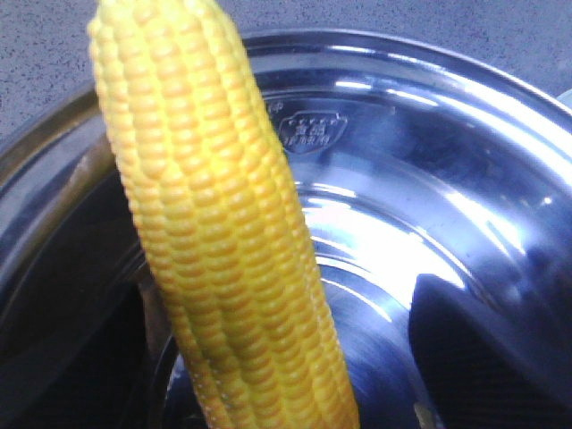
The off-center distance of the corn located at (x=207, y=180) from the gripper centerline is 1.6 centimeters to the left.
